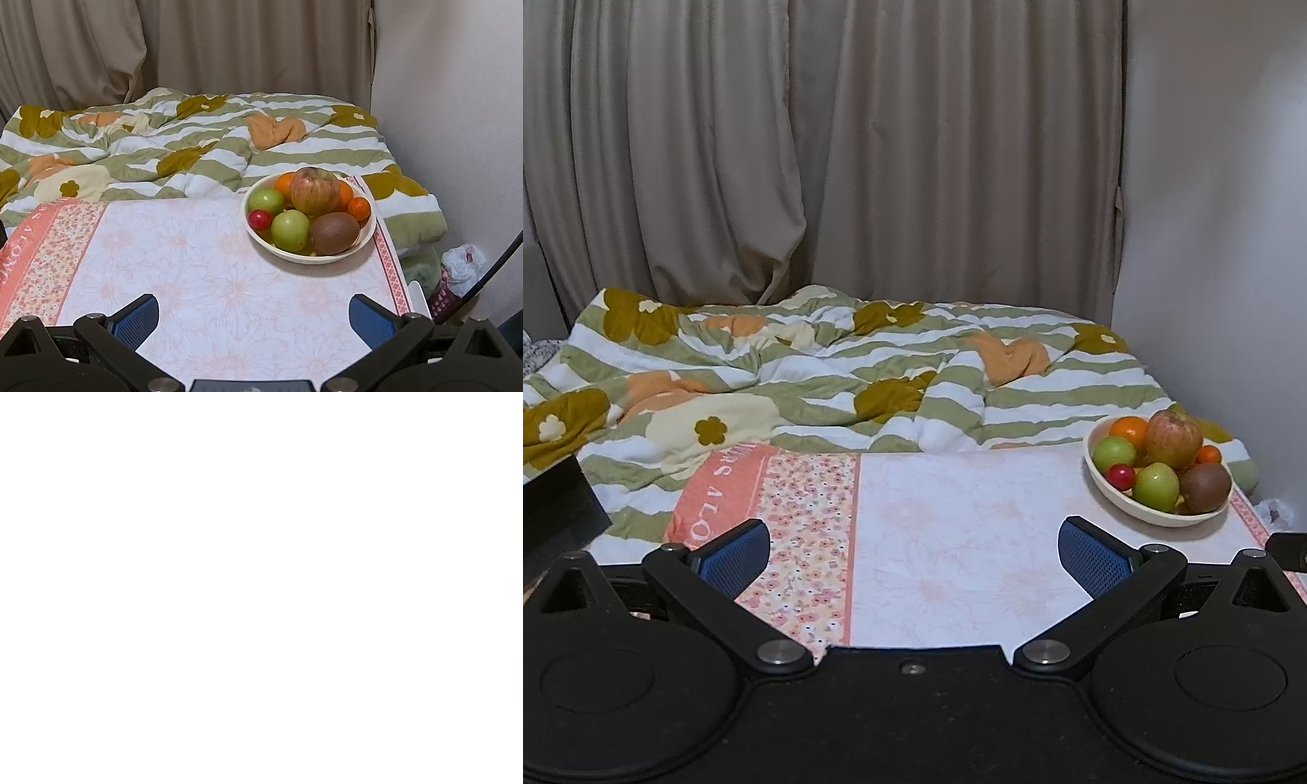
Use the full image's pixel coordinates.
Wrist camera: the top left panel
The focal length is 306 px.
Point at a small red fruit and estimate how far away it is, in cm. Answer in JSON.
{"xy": [260, 219], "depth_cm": 40.9}
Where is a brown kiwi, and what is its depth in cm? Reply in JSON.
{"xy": [334, 233], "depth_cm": 36.6}
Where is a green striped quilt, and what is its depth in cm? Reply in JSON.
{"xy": [166, 158], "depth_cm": 92.8}
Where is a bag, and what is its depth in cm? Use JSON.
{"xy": [462, 266], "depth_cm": 69.3}
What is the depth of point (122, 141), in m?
1.020
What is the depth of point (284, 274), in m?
0.397
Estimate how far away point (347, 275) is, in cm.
39.0
